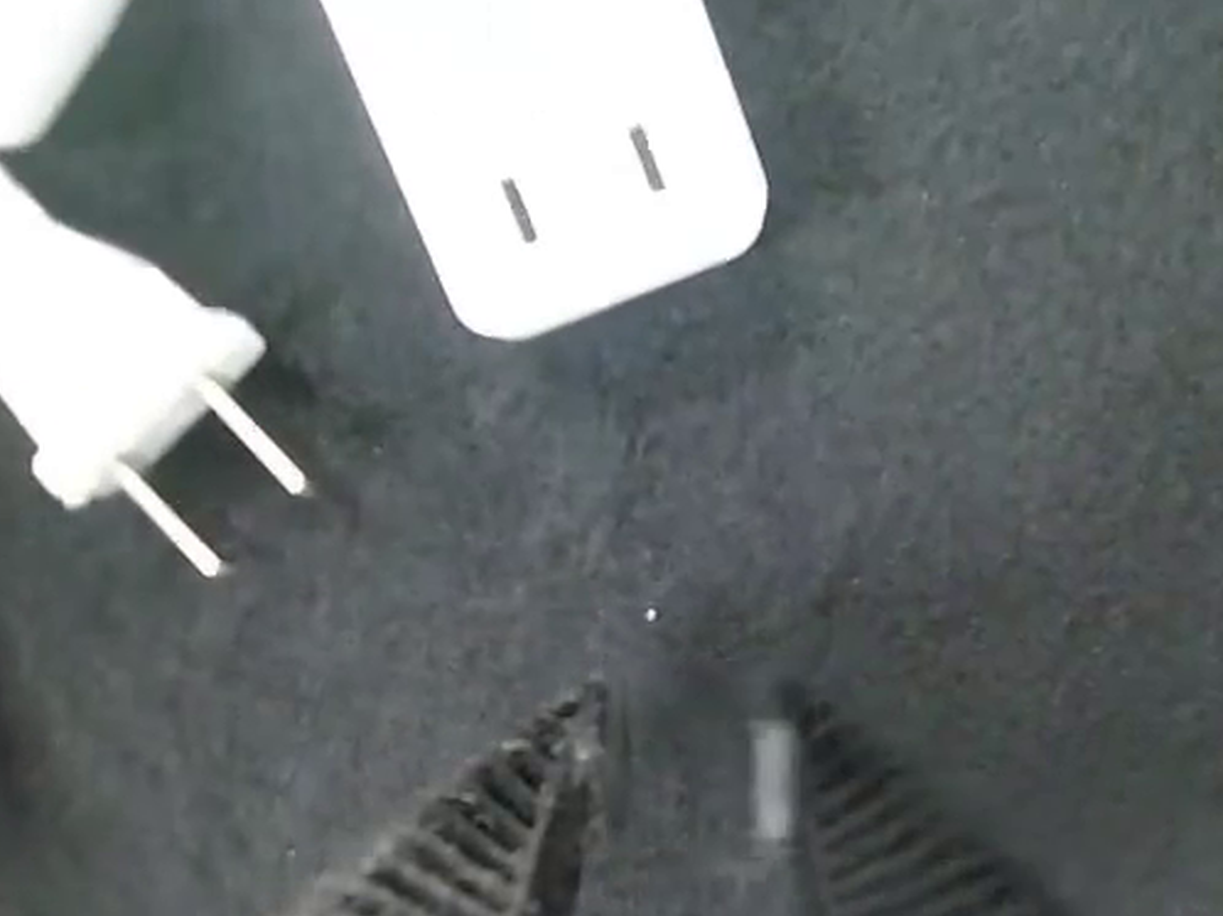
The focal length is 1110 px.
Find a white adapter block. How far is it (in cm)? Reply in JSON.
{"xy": [566, 138], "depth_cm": 10.0}
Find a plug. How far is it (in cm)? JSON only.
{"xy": [101, 354], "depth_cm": 10.8}
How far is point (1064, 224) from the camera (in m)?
0.118
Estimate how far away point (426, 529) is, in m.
0.125
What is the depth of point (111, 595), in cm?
12.7
